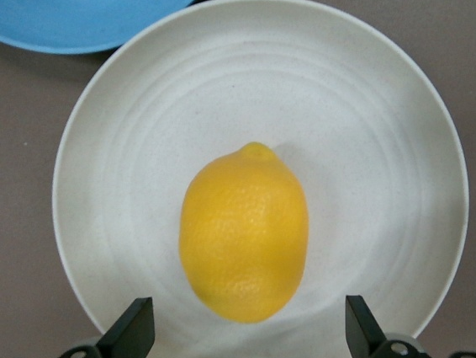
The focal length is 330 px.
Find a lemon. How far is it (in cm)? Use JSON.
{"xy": [244, 223], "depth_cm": 13.4}
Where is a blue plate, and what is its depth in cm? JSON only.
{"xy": [60, 17], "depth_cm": 18.2}
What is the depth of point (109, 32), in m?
0.177
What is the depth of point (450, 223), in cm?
17.6
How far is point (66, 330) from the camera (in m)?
0.216
